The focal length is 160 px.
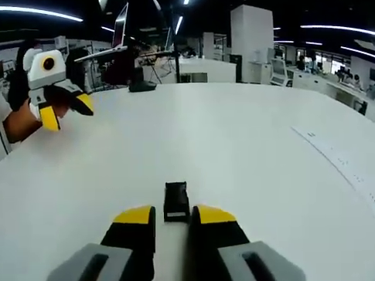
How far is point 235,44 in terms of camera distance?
14.521ft

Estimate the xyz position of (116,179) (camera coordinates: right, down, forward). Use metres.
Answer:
(-0.076, 0.043, 0.163)

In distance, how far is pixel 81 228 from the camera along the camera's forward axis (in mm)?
105

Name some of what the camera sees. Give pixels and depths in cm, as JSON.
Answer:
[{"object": "white table", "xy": [261, 154], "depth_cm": 19.9}]

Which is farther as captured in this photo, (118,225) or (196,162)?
(196,162)

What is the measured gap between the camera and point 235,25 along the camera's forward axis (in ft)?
13.56

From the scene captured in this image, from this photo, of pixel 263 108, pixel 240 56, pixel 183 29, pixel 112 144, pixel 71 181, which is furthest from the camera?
pixel 183 29

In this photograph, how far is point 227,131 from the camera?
25.9 cm

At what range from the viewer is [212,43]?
210.07 inches

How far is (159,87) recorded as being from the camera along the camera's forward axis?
577 mm

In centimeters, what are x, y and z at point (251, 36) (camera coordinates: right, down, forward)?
(190.3, -301.5, 379.7)

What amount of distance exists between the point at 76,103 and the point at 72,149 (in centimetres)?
7.6

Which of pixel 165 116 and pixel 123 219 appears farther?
pixel 165 116

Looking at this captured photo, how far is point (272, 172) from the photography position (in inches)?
6.64

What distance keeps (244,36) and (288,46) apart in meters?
2.12

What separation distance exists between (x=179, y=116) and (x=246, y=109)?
0.16 m

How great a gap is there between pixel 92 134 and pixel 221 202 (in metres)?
0.25

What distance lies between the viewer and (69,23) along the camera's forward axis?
323.0 centimetres
